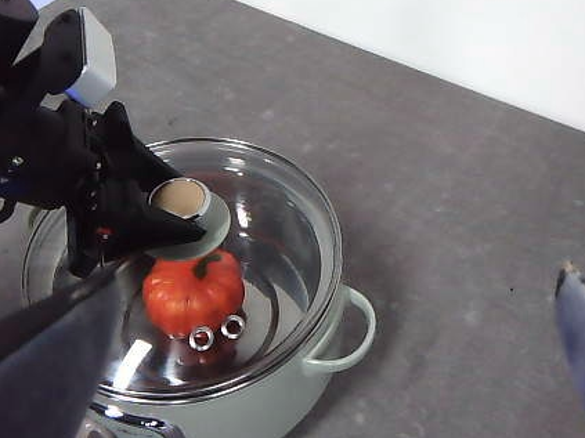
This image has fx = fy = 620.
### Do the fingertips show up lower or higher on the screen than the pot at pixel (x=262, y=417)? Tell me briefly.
In the image, the fingertips appear higher than the pot at pixel (x=262, y=417).

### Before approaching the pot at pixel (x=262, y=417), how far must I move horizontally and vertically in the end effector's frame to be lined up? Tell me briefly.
Go 5.5 cm left and 25.9 cm down.

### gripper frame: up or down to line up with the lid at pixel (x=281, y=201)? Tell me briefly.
Move down.

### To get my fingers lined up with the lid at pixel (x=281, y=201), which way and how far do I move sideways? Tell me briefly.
Should be 5.1 cm left.

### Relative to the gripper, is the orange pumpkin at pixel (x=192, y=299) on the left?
yes

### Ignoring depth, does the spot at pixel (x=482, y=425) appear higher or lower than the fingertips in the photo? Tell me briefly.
In the photo, the spot at pixel (x=482, y=425) appears lower than the fingertips.

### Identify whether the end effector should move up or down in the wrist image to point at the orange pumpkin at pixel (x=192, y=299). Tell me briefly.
Nudge it down.

